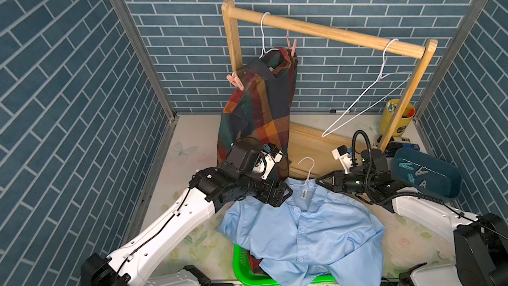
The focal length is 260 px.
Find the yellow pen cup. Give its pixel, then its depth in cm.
(392, 107), 108.3 cm
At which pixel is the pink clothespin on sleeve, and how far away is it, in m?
(234, 80), 0.664 m
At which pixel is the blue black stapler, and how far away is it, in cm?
(390, 151), 106.7 cm
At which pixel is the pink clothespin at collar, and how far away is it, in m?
(293, 47), 0.880 m
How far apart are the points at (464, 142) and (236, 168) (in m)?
0.86
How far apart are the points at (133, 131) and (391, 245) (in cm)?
100.3
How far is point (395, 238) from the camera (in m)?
0.87
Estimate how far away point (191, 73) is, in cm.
110.4
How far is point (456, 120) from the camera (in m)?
1.00
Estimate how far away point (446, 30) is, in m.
0.95
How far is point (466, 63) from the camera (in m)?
0.95
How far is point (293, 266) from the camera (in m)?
0.72
